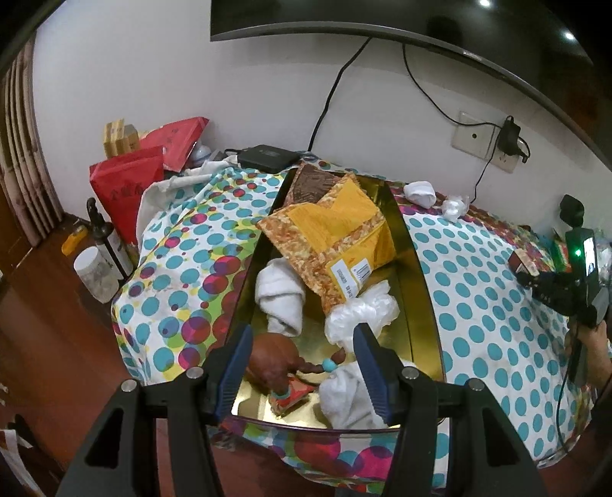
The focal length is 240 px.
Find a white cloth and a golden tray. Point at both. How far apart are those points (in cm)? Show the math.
White cloth: at (279, 287), depth ~ 19.4 cm
Golden tray: at (411, 335), depth ~ 20.2 cm
Gap across the image ~ 13.4 cm
Depth gap = 20.2 - 19.4 = 0.8 cm
Distance = sqrt(gap across the image**2 + depth gap**2) = sqrt(13.4**2 + 0.8**2) = 13.4 cm
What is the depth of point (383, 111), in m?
0.387
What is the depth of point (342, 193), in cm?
23.8
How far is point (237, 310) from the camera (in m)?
0.165
